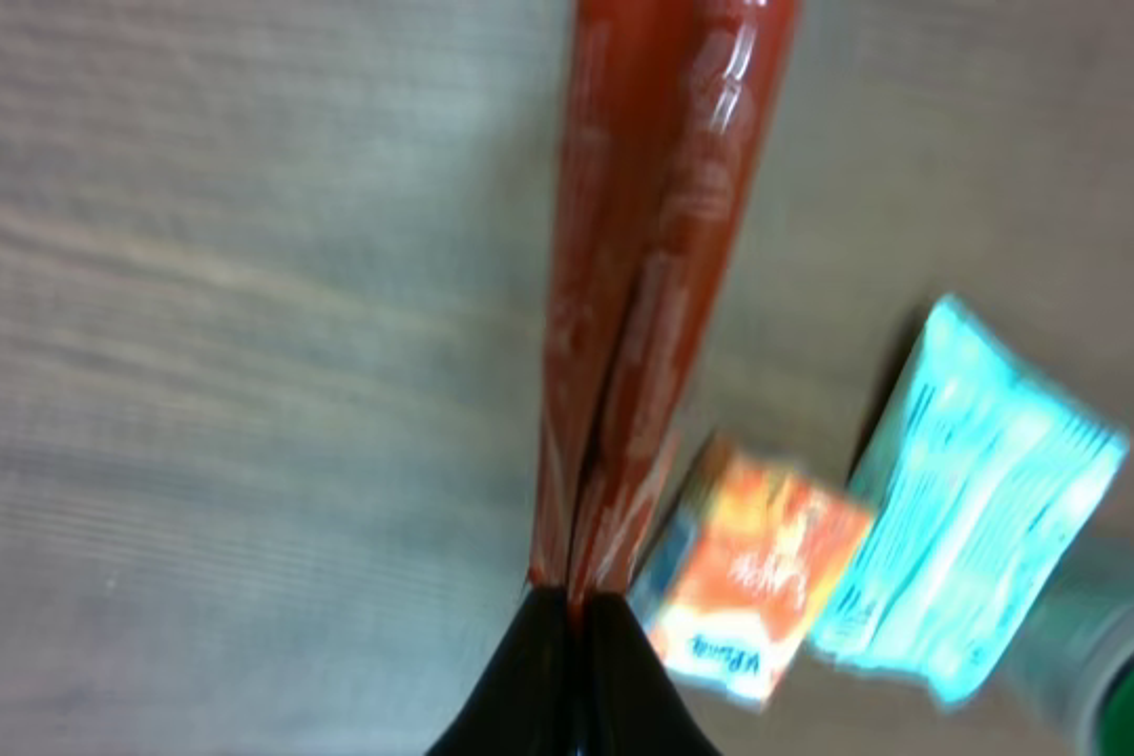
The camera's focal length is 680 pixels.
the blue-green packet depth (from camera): 21.1 cm
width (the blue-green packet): 6.8 cm
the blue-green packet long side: 11.6 cm
